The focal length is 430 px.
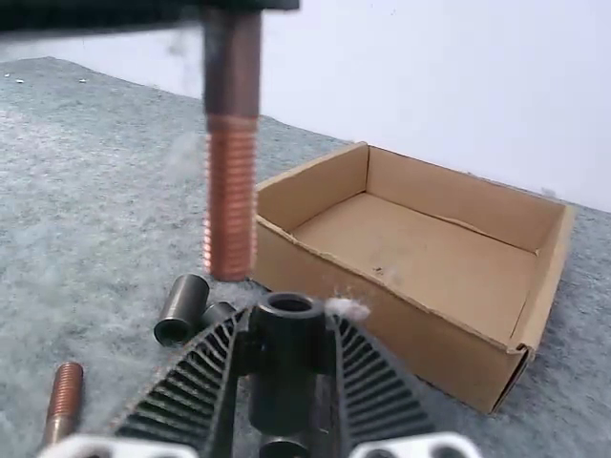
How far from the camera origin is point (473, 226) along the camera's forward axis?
30.6 centimetres

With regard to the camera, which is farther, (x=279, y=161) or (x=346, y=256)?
(x=279, y=161)

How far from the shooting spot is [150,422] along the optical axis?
77 millimetres

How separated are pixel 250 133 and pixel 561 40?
1.164ft

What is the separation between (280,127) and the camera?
1.572 ft

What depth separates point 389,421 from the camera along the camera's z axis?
0.08m

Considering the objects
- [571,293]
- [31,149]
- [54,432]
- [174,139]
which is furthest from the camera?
[174,139]

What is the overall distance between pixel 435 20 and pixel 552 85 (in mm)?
112

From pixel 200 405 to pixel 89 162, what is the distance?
33.1 centimetres

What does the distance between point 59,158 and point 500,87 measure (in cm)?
37.8

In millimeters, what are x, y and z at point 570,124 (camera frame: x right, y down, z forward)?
(214, -88, 361)

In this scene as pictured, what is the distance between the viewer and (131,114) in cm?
46.5

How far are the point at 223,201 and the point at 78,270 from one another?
0.20 meters

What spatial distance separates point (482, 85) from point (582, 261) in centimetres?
17.6

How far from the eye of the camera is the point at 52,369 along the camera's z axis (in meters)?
0.19

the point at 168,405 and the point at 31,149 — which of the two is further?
the point at 31,149

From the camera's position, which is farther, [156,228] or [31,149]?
[31,149]

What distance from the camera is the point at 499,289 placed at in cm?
25.5

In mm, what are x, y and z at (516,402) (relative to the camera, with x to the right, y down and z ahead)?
(90, 76, 191)

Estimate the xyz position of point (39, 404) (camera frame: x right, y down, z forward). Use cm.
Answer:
(-10.9, 6.9, 17.1)

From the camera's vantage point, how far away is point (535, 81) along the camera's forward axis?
0.36m

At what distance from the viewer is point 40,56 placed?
65.7 cm

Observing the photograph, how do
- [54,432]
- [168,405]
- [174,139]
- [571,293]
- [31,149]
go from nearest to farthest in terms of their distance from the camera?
[168,405]
[54,432]
[571,293]
[31,149]
[174,139]
